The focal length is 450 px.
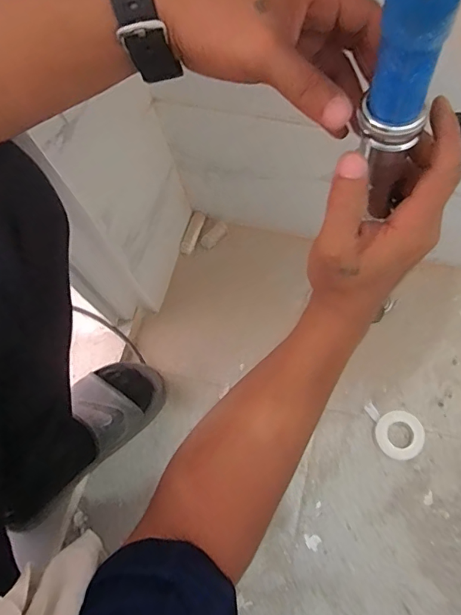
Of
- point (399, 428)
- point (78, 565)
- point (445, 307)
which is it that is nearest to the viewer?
point (78, 565)

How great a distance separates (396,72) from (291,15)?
7.0 centimetres

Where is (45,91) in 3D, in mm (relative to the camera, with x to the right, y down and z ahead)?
(-103, -123, 276)

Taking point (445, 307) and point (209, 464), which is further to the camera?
point (445, 307)

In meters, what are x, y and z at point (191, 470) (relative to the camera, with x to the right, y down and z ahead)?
(-0.029, 0.129, 0.357)

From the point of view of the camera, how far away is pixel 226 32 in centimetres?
24.4

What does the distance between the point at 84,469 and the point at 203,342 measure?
0.781 feet

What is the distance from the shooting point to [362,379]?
2.156 feet

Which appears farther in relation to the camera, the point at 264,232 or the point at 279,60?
the point at 264,232

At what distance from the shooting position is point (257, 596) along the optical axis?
0.57 meters

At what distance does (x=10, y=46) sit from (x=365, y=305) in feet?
0.85

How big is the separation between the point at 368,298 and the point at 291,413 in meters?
0.10

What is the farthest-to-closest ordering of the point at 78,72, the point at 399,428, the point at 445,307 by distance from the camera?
the point at 445,307 > the point at 399,428 > the point at 78,72

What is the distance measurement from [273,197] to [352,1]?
408 mm

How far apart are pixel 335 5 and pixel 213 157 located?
378mm

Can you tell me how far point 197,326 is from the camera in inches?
28.43

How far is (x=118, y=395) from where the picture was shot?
0.65 metres

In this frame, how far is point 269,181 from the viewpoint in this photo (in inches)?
25.06

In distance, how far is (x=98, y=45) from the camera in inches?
10.41

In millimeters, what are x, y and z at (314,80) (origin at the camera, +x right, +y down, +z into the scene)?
(48, -126, 250)

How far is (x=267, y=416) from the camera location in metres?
0.34

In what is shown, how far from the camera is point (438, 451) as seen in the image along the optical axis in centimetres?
59.7

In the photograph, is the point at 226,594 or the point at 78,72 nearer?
the point at 78,72
